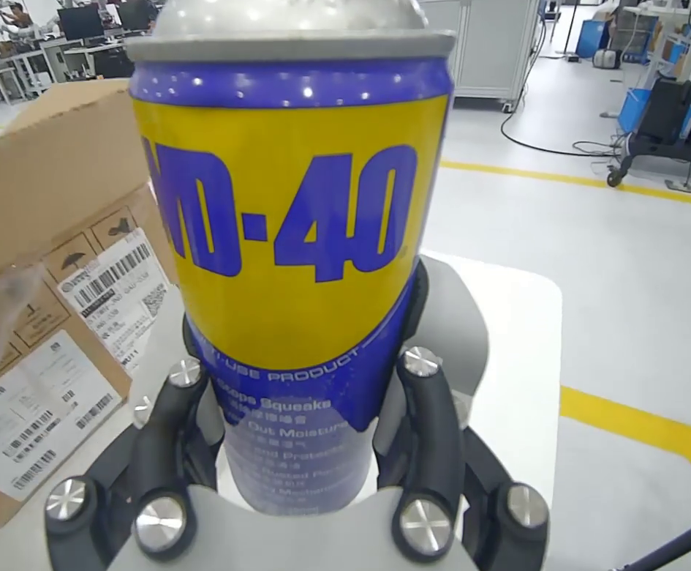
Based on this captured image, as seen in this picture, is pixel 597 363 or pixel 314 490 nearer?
pixel 314 490

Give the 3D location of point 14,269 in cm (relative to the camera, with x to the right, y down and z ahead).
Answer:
(-19.8, -0.9, 18.2)

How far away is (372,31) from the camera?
0.165 feet

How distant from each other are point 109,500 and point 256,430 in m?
0.04

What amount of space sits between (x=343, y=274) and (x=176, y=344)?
54mm

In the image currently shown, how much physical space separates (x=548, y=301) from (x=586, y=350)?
2.924 feet

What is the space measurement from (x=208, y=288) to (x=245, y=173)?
0.03 meters

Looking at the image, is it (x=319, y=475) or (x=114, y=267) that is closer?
(x=319, y=475)

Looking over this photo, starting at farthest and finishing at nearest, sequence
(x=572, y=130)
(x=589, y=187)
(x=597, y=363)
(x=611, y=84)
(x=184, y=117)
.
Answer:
(x=611, y=84), (x=572, y=130), (x=589, y=187), (x=597, y=363), (x=184, y=117)

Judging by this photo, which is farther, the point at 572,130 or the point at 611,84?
the point at 611,84

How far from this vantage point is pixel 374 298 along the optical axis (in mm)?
75

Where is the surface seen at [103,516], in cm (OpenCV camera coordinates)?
(-5.0, 4.8, 6.4)

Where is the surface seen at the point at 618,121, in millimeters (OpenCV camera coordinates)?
(1963, -1175, 2571)

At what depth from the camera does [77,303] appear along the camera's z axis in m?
0.23

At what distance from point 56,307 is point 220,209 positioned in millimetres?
235

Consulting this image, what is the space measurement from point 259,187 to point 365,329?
0.04m

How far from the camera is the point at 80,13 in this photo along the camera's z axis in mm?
3249

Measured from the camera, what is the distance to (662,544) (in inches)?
27.12

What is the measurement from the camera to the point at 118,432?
0.894 ft

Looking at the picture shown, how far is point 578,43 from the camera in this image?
4.23 meters

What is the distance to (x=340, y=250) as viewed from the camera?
0.06m

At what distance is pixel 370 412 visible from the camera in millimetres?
96

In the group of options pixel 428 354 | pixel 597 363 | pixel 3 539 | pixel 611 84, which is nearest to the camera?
pixel 428 354
